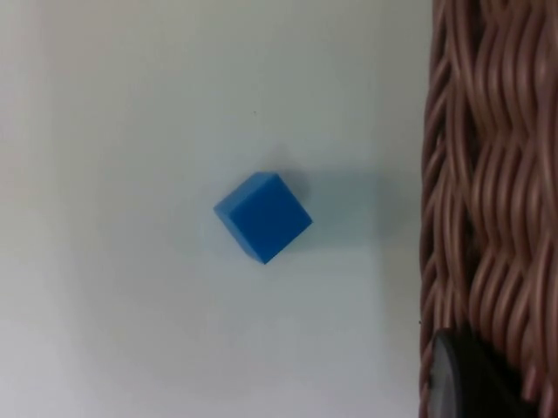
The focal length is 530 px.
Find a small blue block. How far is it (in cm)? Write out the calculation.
Location: (262, 213)
Edges: (239, 186), (287, 244)
Span in pixels = sqrt((287 - 239)^2 + (244 - 186)^2) = 75 px
True span: about 3.7 cm
Distance from the camera = focal length * true span / span in pixels = 530 * 3.7 / 75 = 26.1 cm
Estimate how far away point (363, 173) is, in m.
0.285
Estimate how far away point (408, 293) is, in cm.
29.9
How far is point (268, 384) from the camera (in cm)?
27.5
